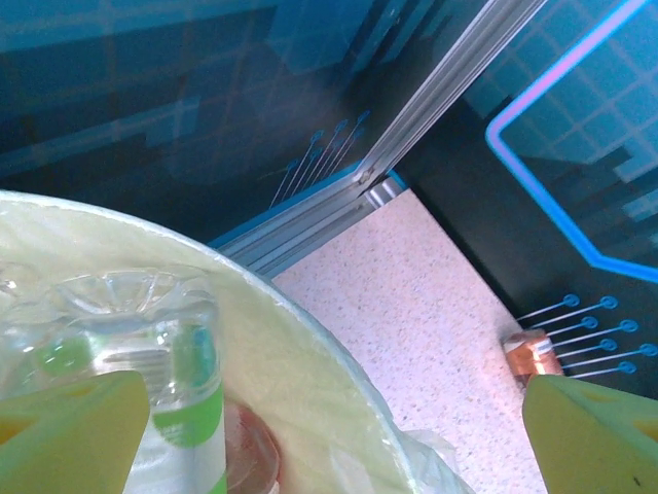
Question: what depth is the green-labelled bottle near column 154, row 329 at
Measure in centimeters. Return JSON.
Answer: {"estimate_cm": 13.0}

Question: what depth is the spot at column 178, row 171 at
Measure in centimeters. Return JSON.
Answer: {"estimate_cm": 28.6}

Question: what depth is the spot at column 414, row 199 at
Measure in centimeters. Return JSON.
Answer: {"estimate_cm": 61.3}

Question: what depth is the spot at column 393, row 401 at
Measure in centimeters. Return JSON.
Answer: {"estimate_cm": 46.2}

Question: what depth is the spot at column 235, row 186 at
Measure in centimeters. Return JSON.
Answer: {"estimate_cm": 37.8}

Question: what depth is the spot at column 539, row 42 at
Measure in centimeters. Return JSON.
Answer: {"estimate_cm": 41.6}

